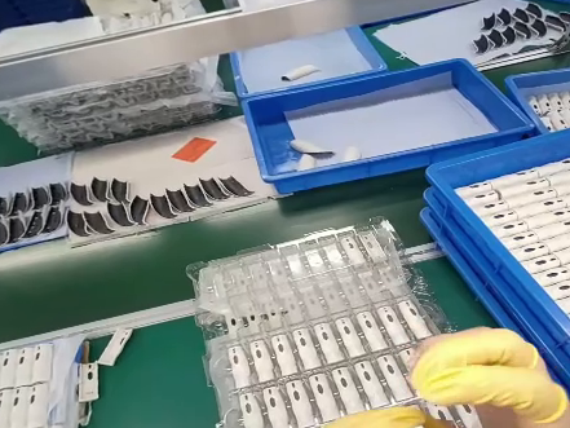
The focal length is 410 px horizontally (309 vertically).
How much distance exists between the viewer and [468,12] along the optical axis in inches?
49.13

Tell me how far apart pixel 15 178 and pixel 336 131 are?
82.9 centimetres

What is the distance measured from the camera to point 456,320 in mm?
603

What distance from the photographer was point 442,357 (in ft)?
0.483

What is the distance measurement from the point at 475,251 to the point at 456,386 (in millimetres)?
455

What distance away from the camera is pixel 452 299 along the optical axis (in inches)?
24.67

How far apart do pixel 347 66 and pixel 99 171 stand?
2.517 feet

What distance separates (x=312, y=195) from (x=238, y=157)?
0.737ft

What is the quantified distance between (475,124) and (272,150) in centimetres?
48.2

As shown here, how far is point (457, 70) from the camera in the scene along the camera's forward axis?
1.027 meters

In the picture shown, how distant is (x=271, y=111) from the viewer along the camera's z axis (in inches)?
42.89

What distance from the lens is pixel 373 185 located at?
898 mm

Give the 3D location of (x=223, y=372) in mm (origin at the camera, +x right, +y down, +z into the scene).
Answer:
(-91, 308, 578)

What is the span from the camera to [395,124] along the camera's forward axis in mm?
991

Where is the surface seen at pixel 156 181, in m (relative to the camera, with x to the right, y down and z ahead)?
(-0.291, -0.093, 1.002)

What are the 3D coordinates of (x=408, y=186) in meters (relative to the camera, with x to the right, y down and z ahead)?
(0.275, -0.081, 0.892)

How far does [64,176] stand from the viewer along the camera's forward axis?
3.656 feet
